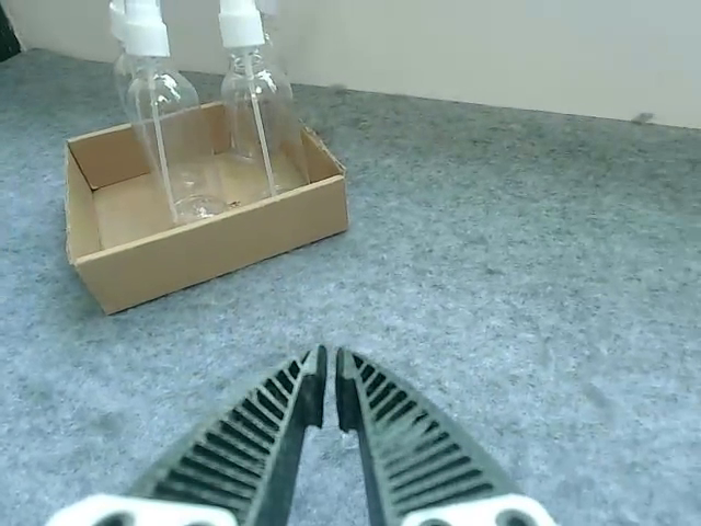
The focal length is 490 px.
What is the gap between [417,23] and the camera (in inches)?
16.25

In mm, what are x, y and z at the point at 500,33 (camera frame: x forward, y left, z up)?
(393, -108, 182)

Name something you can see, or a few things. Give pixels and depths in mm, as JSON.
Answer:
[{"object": "box", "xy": [209, 250], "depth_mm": 277}]

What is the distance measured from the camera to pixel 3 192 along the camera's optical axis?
0.384 m

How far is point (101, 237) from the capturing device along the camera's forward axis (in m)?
0.326

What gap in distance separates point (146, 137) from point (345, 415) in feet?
0.810

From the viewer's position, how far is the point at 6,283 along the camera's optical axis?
0.304 meters

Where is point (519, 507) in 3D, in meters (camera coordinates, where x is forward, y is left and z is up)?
(0.074, -0.023, -0.036)

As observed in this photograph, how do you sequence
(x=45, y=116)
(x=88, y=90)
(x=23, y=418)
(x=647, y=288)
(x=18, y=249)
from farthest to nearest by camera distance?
(x=88, y=90), (x=45, y=116), (x=18, y=249), (x=647, y=288), (x=23, y=418)

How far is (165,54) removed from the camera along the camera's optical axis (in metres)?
0.272

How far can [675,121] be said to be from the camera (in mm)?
382

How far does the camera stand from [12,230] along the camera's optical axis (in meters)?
0.345

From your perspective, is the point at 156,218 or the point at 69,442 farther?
the point at 156,218

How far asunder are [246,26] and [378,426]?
0.772 ft

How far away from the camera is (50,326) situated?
274 millimetres

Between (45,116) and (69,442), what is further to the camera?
(45,116)

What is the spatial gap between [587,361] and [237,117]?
9.05 inches

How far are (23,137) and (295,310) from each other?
358 millimetres
